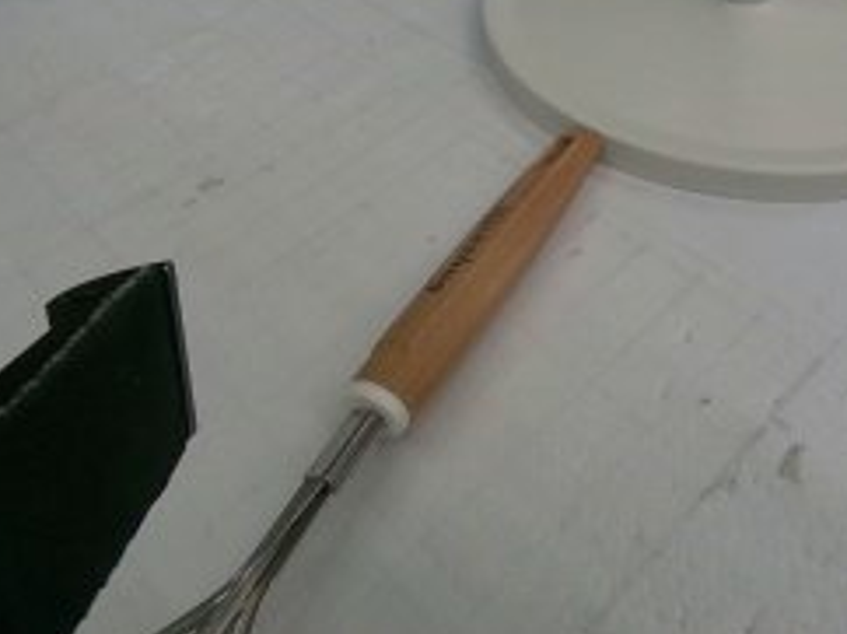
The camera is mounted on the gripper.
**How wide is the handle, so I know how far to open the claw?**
1.8cm

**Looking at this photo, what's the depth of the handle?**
19.5cm

